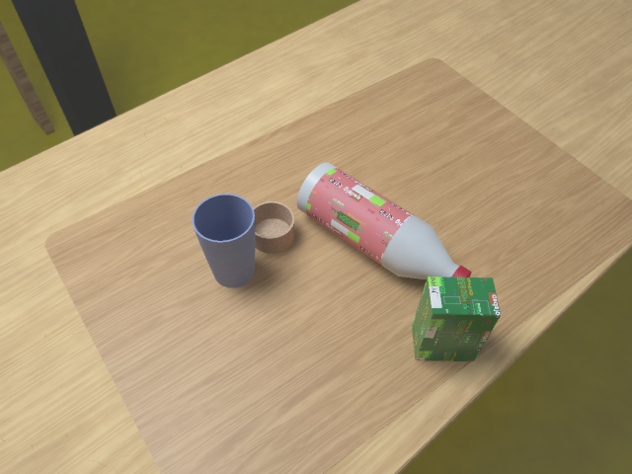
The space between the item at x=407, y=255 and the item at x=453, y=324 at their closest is 25 mm.
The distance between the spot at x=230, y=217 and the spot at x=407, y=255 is 202 mm.
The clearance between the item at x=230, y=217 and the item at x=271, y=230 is 12 mm.
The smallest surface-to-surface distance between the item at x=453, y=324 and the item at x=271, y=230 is 176 mm.
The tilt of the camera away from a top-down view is 36°.
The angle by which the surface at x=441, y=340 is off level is 90°.
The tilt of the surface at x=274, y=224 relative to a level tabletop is 1°.
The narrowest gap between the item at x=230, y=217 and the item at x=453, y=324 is 185 mm.
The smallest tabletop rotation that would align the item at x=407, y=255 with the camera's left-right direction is 40°.
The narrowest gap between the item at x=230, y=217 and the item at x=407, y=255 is 78 mm.
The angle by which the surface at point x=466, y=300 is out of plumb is 90°.
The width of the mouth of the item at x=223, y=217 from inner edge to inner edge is 61 mm.
